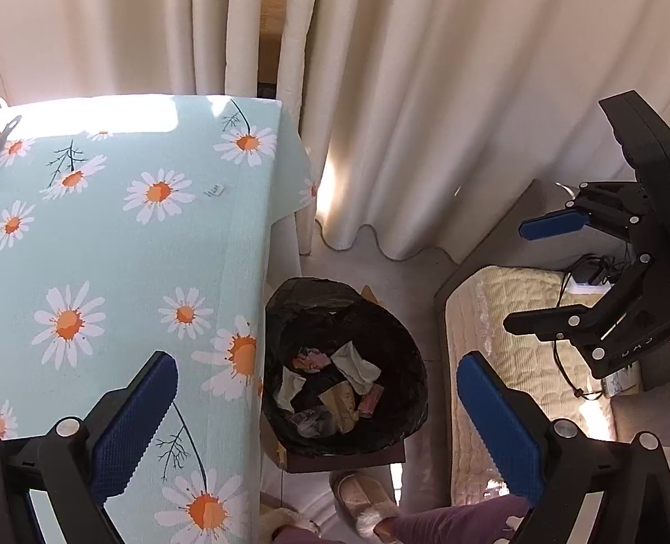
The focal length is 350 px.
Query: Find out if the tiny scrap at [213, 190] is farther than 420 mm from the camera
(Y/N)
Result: N
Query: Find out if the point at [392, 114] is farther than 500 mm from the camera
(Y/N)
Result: Y
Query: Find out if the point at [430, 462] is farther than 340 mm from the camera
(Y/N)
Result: Y
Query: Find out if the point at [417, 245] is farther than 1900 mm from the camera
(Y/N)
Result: N
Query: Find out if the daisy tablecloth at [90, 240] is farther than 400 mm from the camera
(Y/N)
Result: N
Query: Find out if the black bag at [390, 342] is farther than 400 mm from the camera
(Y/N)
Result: Y
